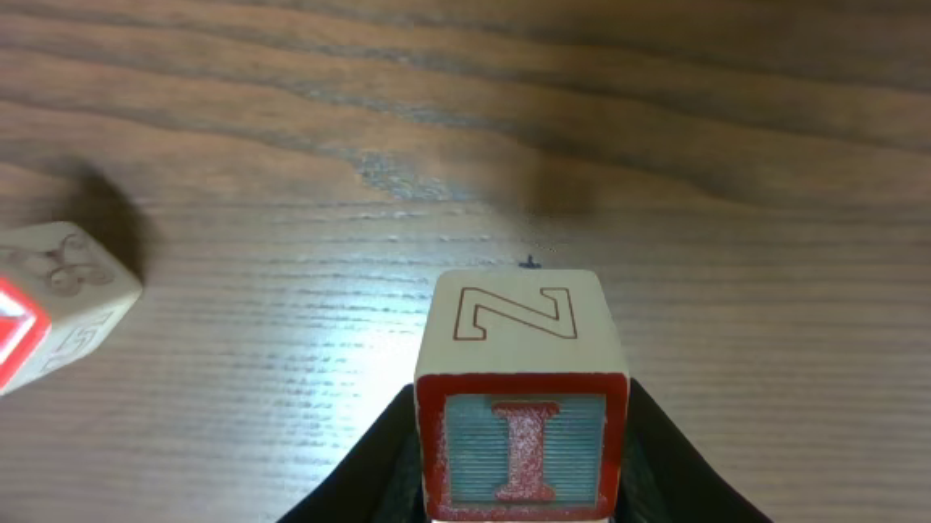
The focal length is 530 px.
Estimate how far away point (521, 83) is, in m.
0.14
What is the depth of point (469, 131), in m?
0.14
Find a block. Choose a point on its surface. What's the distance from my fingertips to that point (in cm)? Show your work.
Where the fingertips would meet: pixel (511, 422), depth ≈ 9.5 cm
Block: pixel (522, 370), depth ≈ 7.3 cm
Forward = object depth − fingertip depth = 7.3 − 9.5 = -2.2 cm
Right of the fingertips ≈ 0.2 cm
Down from the fingertips ≈ -1.5 cm
Straight-line distance = √(forward² + right² + down²) = √((-2.2)² + 0.2² + (-1.5)²) = 2.7 cm
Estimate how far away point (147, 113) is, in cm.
14.5
